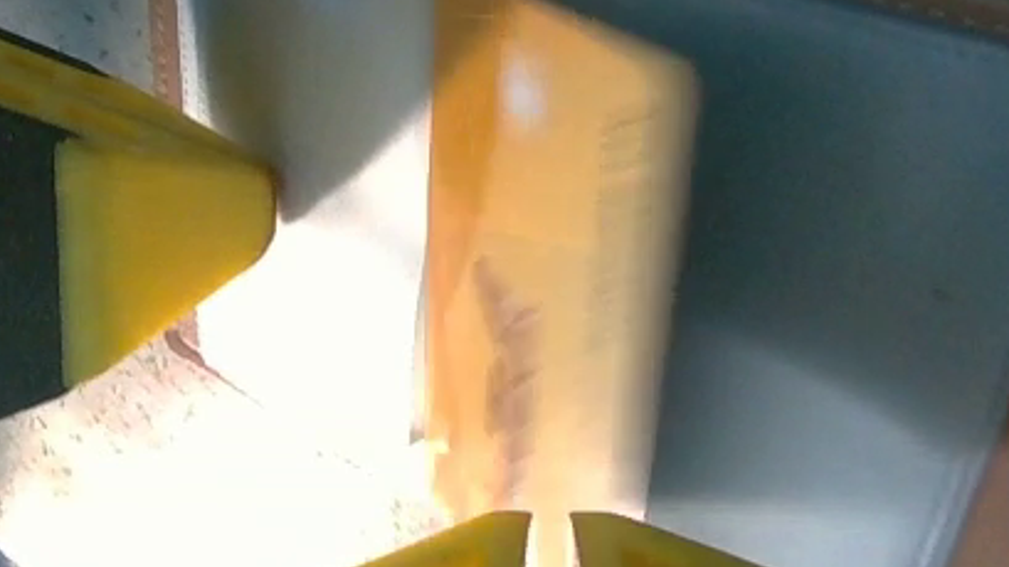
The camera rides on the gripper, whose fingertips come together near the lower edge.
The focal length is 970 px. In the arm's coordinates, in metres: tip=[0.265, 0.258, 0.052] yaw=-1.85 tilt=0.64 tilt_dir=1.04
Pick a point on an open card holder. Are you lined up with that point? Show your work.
Open card holder: at (904, 242)
Going straight down, the gripper lands at: (713, 409)
Gap right in the picture ≈ 0.021 m
Gap up in the picture ≈ 0.026 m
Picture right, in the arm's axes = (cos(yaw), sin(yaw)) = (cos(-1.85), sin(-1.85)) = (-0.276, -0.961)
Picture up, in the arm's axes = (-sin(yaw), cos(yaw)) = (0.961, -0.276)
Move = gap right × picture right + gap up × picture up = 0.021 × (-0.276, -0.961) + 0.026 × (0.961, -0.276) = (0.019, -0.027) m
Goal = tip + move = (0.265, 0.258) + (0.019, -0.027) = (0.284, 0.231) m
Length of the move = √(0.019² + (-0.027)²) = 0.033 m
Lined up (within 0.02 m)? 0.033 ≥ 0.02, so no
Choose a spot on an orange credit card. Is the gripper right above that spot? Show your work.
Orange credit card: at (558, 218)
Going straight down, the gripper lands at: (713, 409)
Gap right in the picture ≈ -0.016 m
Gap up in the picture ≈ 0.024 m
Picture right, in the arm's axes = (cos(yaw), sin(yaw)) = (cos(-1.85), sin(-1.85)) = (-0.276, -0.961)
Picture up, in the arm's axes = (-sin(yaw), cos(yaw)) = (0.961, -0.276)
Move = gap right × picture right + gap up × picture up = -0.016 × (-0.276, -0.961) + 0.024 × (0.961, -0.276) = (0.027, 0.009) m
Goal = tip + move = (0.265, 0.258) + (0.027, 0.009) = (0.292, 0.267) m
Length of the move = √(0.027² + 0.009²) = 0.028 m
Lined up (within 0.02 m)? 0.028 ≥ 0.02, so no
